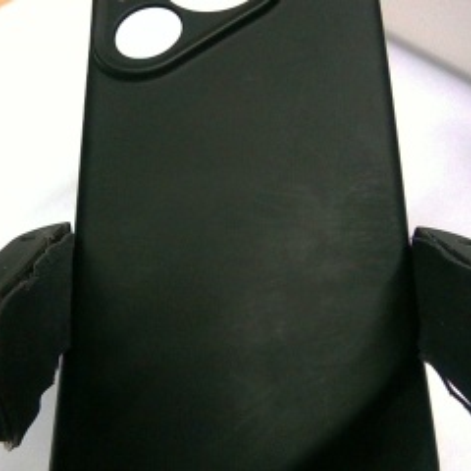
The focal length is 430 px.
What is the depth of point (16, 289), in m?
0.07
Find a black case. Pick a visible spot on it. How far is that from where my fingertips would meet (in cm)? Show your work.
Where the fingertips would meet: at (238, 243), depth ≈ 11.2 cm
Black case: at (244, 367), depth ≈ 7.9 cm
Ahead = object depth - fingertip depth = 7.9 - 11.2 = -3.3 cm
Right of the fingertips ≈ -0.2 cm
Down from the fingertips ≈ 2.3 cm
Straight-line distance = sqrt(ahead^2 + right^2 + down^2) = sqrt((-3.3)^2 + (-0.2)^2 + 2.3^2) = 4.0 cm
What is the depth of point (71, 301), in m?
0.09
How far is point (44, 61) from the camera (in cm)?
27.6
